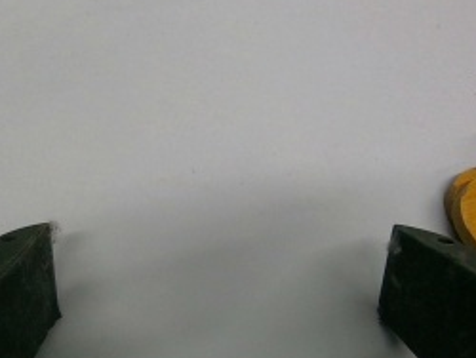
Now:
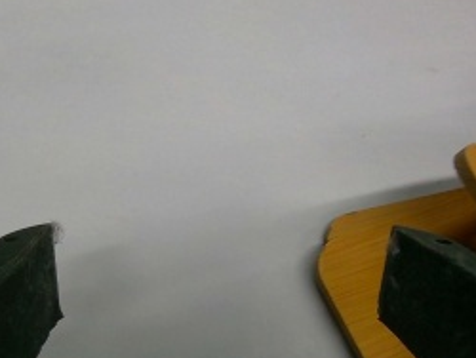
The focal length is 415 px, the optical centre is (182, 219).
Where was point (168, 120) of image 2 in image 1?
[230, 65]
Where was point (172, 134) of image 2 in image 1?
[236, 80]
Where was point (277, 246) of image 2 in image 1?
[382, 212]
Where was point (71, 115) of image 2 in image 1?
[112, 63]
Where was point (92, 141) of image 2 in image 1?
[139, 92]
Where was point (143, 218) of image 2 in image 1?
[208, 180]
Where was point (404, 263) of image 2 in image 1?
on the gripper
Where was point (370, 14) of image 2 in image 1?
out of view
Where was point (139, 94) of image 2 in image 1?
[193, 36]
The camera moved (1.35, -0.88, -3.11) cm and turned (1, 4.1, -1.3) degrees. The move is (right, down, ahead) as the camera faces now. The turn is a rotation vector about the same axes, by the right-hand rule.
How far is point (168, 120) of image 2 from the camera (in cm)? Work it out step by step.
Same point in image 1: (230, 65)
Lens distortion: small
With the camera's turn undone = (230, 65) rotated by (-1, -4.1, 1.3) degrees = (203, 75)
Shift in y = 75 − 120 = -45 px
Pixels from centre = 75 − 219 = -144 px
Depth = (focal length × move down − pixels from centre × move ahead) / shift = (415 × (-0.88) − (-144) × (-3.11)) / (-45) = (-365.2 − 447.84) / (-45) = -813.04 / (-45) = 18.1 cm
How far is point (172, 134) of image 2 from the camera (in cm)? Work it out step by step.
Same point in image 1: (236, 80)
Lens distortion: small
With the camera's turn undone = (236, 80) rotated by (-1, -4.1, 1.3) degrees = (209, 90)
Shift in y = 90 − 134 = -44 px
Pixels from centre = 90 − 219 = -129 px
Depth = (focal length × move down − pixels from centre × move ahead) / shift = (415 × (-0.88) − (-129) × (-3.11)) / (-44) = (-365.2 − 401.19) / (-44) = -766.39 / (-44) = 17.4 cm
